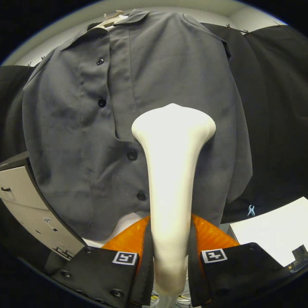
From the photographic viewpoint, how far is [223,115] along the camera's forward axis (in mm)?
175

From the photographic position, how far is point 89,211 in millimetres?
234

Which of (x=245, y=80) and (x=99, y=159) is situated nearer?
(x=99, y=159)

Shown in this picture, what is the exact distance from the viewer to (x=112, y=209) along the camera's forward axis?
0.235m

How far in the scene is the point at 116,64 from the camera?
0.181m

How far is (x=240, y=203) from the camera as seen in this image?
888 millimetres

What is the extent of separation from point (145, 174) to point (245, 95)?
0.845 meters

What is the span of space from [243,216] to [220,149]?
1197mm

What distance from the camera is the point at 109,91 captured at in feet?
0.631

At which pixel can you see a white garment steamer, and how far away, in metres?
(170,170), 0.121 metres

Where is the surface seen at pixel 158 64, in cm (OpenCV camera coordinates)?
(0.2, -16.7, 17.9)

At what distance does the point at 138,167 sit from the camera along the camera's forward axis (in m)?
0.207

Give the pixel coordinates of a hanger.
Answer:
(110, 19)

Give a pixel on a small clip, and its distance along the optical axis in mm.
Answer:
(251, 209), 858 mm

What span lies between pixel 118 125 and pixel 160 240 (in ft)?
0.591

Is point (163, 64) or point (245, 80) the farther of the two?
point (245, 80)

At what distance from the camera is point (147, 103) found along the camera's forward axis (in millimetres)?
195

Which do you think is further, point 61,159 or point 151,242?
point 61,159

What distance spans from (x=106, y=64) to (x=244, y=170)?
1.123 feet

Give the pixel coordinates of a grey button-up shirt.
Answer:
[132,107]

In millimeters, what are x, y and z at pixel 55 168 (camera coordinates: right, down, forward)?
(-203, 33, 226)
